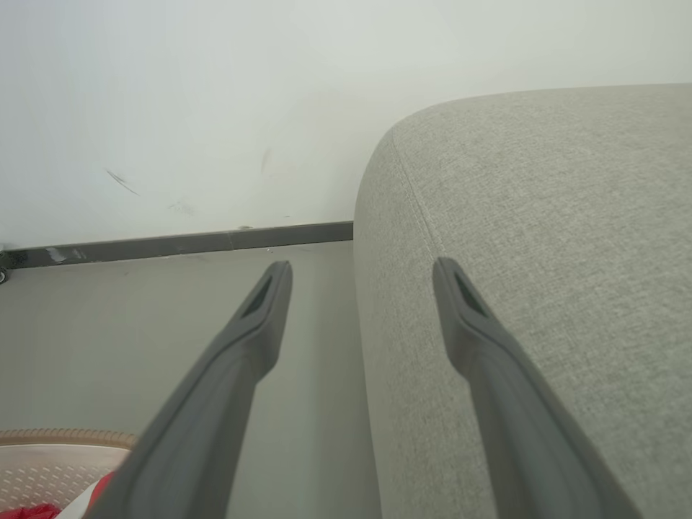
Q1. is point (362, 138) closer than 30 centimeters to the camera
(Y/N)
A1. N.

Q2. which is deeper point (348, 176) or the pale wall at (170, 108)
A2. point (348, 176)

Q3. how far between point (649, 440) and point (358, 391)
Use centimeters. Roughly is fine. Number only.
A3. 42

